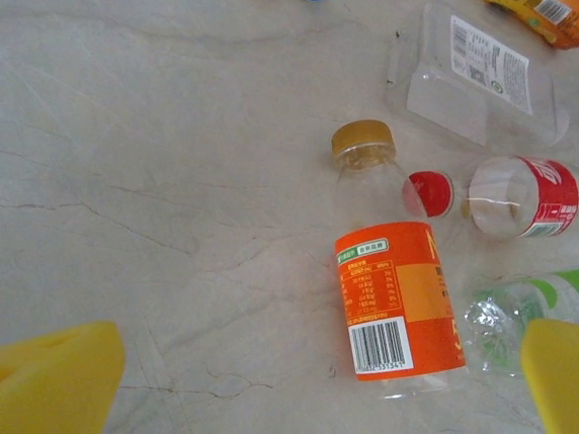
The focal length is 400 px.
Are the gripper fingertips closer than 100 millimetres to the loose red cap at column 430, row 192? (Y/N)

N

